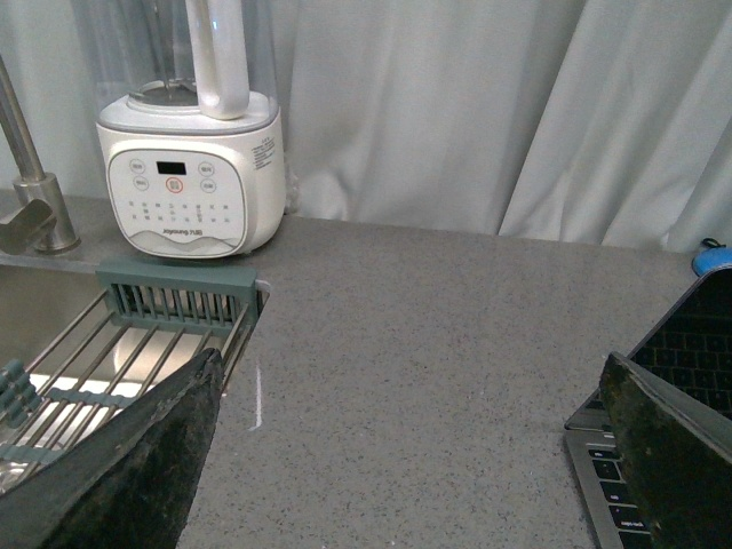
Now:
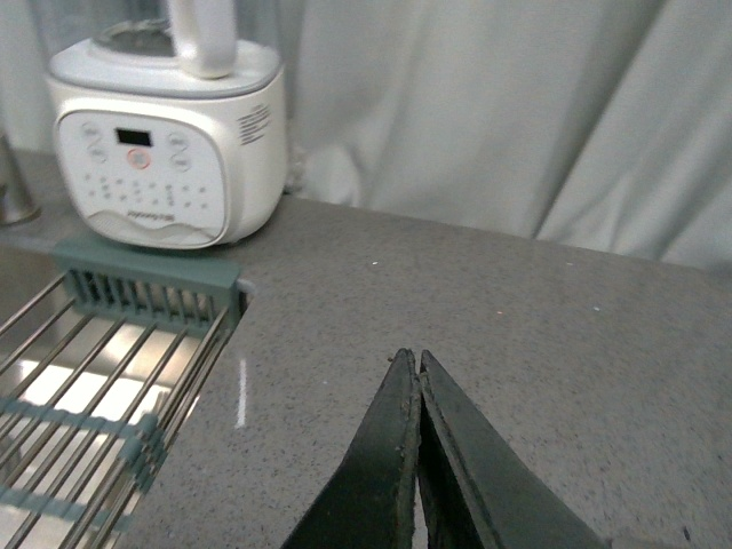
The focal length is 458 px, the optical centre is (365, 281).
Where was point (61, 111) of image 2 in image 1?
[113, 151]
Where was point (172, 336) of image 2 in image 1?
[199, 337]
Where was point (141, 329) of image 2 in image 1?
[172, 334]
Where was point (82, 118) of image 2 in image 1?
[131, 155]
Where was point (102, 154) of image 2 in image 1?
[145, 184]
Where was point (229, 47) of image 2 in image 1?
[244, 94]
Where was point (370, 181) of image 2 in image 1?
[355, 198]
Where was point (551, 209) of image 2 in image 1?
[508, 208]
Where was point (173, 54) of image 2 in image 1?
[197, 103]
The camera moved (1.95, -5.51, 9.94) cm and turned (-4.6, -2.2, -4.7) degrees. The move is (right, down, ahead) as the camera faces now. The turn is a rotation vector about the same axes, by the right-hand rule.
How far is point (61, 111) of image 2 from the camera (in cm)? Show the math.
Same point in image 1: (113, 151)
Lens distortion: small
Without the rotation = (113, 151) rotated by (4.6, 2.2, 4.7) degrees = (142, 93)
Parallax in x = 142 - 61 = 81 px
Pixels from centre = 142 - 365 = -223 px
Depth = (focal length * move right - pixels from centre * move ahead) / parallax = (458 * 1.95 - (-223) * 9.94) / 81 = (893.1 - (-2216.62)) / 81 = 3109.72 / 81 = 38.4 cm
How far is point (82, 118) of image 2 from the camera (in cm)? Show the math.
Same point in image 1: (131, 155)
Lens distortion: small
Without the rotation = (131, 155) rotated by (4.6, 2.2, 4.7) degrees = (159, 99)
Parallax in x = 159 - 82 = 77 px
Pixels from centre = 159 - 365 = -206 px
Depth = (focal length * move right - pixels from centre * move ahead) / parallax = (458 * 1.95 - (-206) * 9.94) / 77 = (893.1 - (-2047.64)) / 77 = 2940.74 / 77 = 38.2 cm
